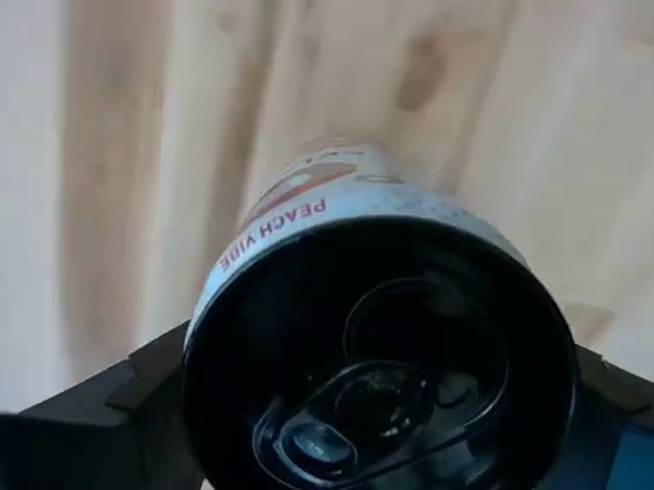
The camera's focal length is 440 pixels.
tool tip to the can at (360, 263):
4.5 cm
